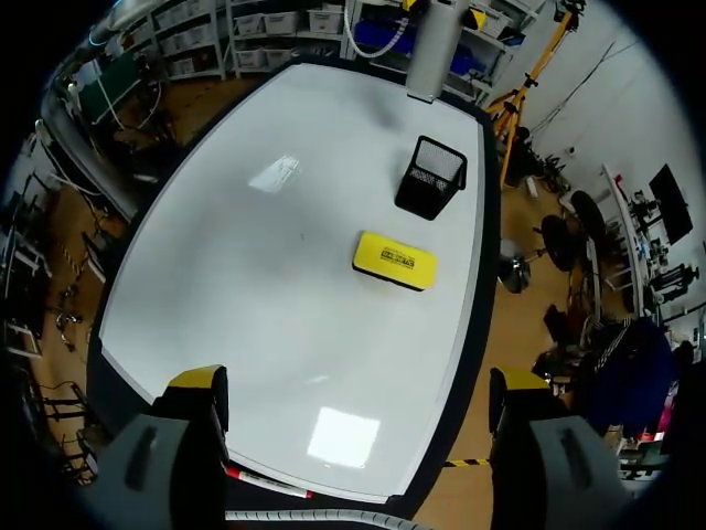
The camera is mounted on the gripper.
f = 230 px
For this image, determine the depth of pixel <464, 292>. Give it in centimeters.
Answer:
33.2 centimeters
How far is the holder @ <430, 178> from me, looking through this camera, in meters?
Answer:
0.275 meters
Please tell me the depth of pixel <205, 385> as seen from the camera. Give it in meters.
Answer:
0.075 meters
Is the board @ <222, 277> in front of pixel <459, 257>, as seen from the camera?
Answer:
yep
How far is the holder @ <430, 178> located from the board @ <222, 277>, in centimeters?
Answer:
31.2 centimeters
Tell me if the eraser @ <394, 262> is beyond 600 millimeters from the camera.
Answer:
nope
